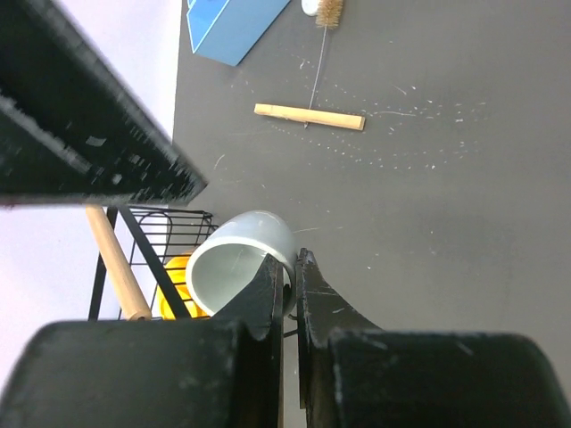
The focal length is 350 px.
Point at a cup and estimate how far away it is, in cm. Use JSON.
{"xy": [225, 263], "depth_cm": 15.1}
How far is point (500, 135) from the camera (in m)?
0.255
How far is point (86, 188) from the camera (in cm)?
10.1
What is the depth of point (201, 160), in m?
0.617
